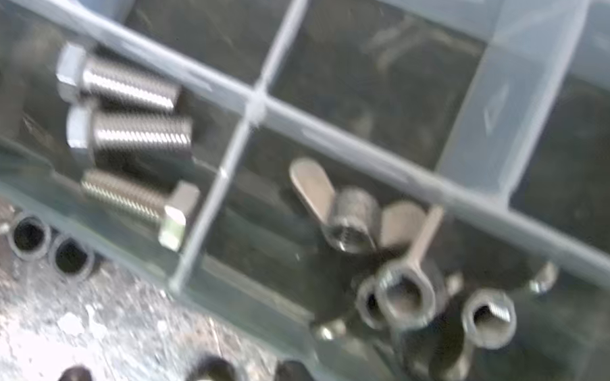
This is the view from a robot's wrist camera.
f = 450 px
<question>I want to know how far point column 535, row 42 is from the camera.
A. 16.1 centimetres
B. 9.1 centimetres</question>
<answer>A</answer>
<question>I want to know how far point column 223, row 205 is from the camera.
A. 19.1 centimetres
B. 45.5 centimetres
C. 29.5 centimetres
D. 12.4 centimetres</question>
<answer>A</answer>
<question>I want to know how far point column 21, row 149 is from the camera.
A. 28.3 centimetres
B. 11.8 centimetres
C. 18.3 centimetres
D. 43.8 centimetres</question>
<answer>C</answer>
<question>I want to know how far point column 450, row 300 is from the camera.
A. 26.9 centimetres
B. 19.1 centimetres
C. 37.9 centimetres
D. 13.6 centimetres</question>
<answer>B</answer>
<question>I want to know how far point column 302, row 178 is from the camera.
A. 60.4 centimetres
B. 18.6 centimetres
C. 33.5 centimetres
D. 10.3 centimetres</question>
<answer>B</answer>
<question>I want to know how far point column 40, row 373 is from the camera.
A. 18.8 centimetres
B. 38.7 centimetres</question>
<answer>A</answer>
